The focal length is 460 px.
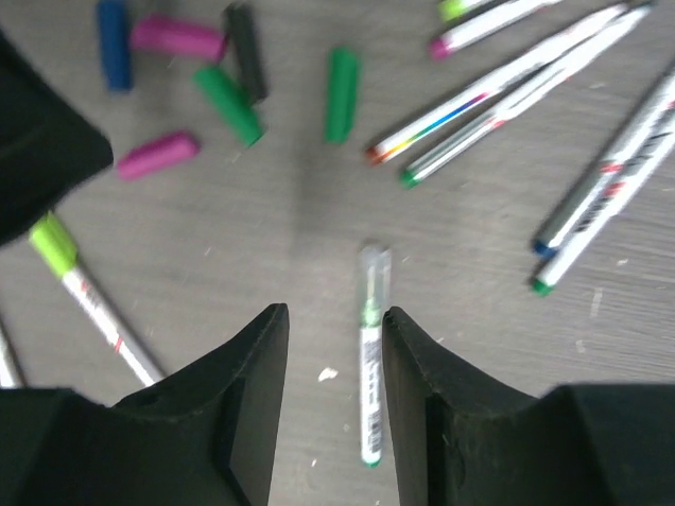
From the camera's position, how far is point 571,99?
21.8 centimetres

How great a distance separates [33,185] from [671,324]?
30.3 centimetres

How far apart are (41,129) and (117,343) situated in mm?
145

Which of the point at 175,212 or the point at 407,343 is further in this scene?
the point at 175,212

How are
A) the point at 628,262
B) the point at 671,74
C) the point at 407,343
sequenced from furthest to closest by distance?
the point at 628,262 > the point at 671,74 > the point at 407,343

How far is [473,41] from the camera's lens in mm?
212

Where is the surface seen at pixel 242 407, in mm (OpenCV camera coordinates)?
(-17, 27, 80)

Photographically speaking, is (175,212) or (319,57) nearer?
(319,57)

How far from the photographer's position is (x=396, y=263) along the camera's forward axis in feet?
0.81

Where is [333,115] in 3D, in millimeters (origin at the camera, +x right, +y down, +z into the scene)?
(-2, -65, 218)

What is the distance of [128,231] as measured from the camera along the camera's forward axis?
0.25 meters

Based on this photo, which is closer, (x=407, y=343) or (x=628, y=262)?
(x=407, y=343)

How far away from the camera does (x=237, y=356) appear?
97 mm

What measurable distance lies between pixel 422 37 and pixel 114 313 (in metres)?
0.22

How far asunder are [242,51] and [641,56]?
18.5 cm

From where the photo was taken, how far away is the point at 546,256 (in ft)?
0.78

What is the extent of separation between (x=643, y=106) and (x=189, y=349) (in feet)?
0.89

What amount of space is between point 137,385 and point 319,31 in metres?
0.23

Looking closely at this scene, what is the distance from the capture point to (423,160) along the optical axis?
22.2cm

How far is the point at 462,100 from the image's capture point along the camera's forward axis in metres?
0.21

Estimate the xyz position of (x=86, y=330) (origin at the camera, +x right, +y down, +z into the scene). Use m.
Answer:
(-0.147, 0.045, 0.268)

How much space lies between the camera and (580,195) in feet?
0.75

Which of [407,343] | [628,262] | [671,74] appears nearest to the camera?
[407,343]
